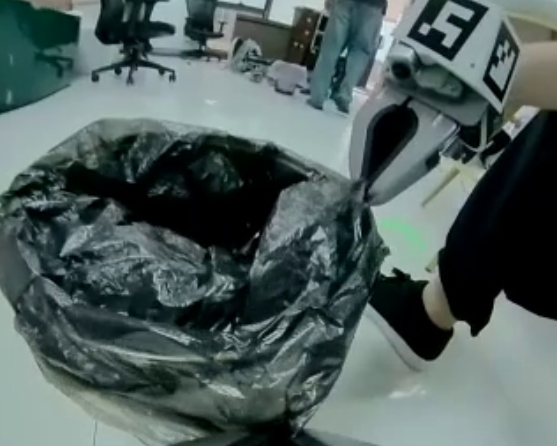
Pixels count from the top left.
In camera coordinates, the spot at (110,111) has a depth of 129 cm.
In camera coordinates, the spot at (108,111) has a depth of 128 cm.
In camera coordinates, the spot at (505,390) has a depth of 44 cm.
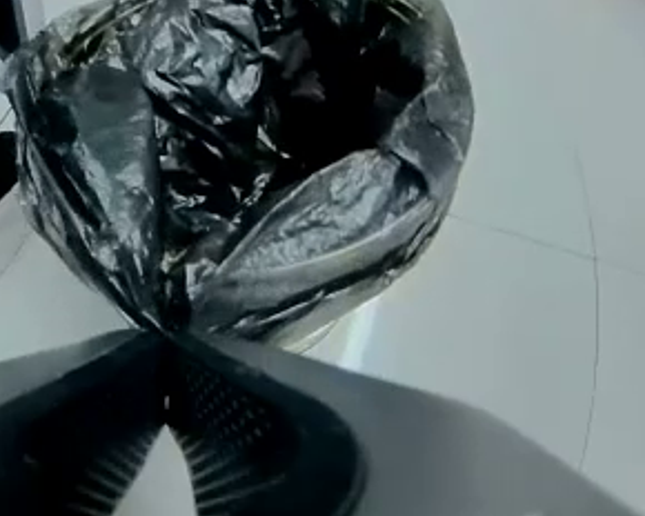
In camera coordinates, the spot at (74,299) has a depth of 36 cm.
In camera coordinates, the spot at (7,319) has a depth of 33 cm.
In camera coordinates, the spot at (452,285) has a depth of 45 cm.
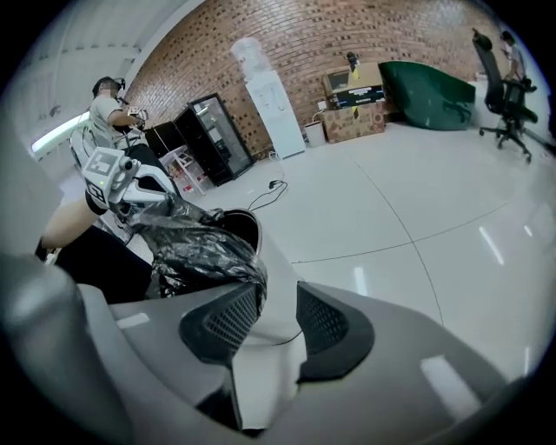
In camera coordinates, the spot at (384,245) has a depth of 36 cm.
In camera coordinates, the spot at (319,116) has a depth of 128 cm.
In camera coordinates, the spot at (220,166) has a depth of 152 cm.
